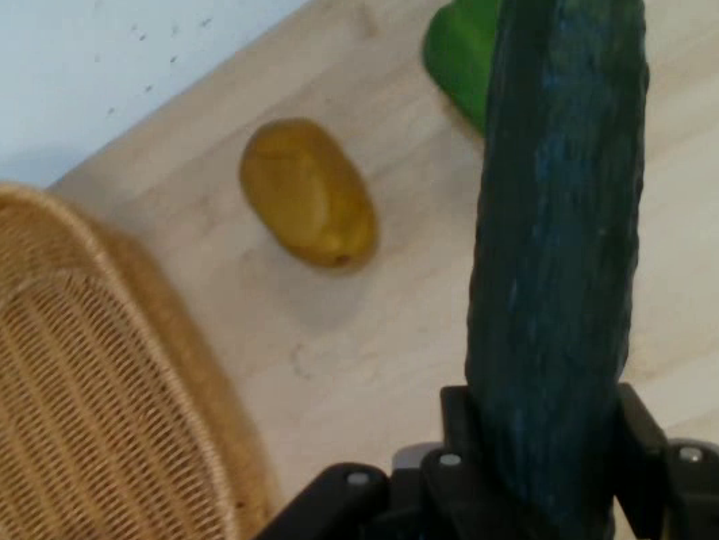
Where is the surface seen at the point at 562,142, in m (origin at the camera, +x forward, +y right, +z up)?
(0.148, 0.037, 0.023)

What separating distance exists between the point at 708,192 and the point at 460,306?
0.136 metres

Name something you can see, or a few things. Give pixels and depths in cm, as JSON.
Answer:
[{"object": "cucumber", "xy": [558, 237], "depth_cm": 14.8}, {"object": "pepper", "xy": [465, 46], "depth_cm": 39.1}, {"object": "potato", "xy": [308, 191], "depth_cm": 42.8}]

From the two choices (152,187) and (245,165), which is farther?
(152,187)

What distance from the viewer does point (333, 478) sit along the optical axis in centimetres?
13.4

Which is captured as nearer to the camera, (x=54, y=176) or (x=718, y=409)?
(x=718, y=409)

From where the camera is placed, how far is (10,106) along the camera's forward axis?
2.034ft

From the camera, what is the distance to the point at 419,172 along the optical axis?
18.19 inches

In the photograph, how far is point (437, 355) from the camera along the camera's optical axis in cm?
44.7

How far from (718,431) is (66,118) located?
0.472m

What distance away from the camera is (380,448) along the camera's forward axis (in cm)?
45.6

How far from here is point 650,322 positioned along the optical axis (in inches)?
15.71

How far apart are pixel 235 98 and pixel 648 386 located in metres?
0.302

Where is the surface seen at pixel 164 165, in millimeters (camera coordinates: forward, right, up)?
(539, -127, 68)

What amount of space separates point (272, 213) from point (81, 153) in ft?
0.721

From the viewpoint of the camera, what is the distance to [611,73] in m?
0.148

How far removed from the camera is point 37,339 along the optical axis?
1.822 ft

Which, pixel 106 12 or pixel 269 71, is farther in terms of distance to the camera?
pixel 106 12
